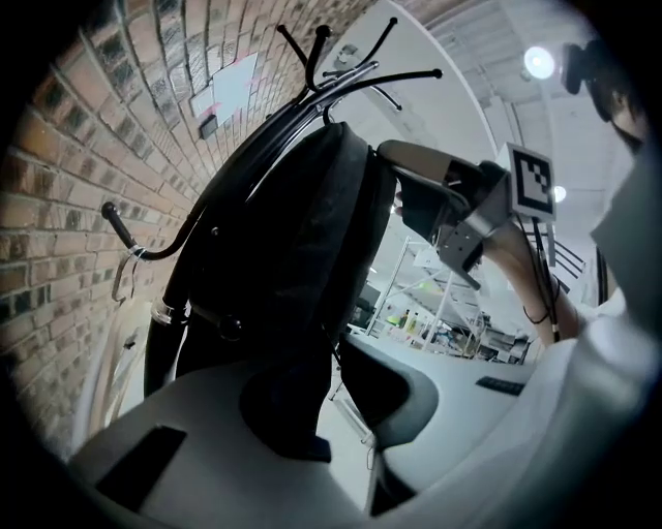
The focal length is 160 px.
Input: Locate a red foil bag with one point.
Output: The camera can't see the red foil bag from here.
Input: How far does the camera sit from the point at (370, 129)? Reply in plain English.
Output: The point at (370, 129) appears at a camera distance of 141.9 centimeters.
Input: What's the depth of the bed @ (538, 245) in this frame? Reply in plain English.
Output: I don't see any bed in this image.
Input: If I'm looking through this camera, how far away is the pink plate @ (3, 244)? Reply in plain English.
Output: This image doesn't seem to have a pink plate in it.
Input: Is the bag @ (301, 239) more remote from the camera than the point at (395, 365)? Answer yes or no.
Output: Yes
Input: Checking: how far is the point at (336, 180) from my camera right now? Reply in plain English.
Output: The point at (336, 180) has a depth from the camera of 11.3 centimeters.
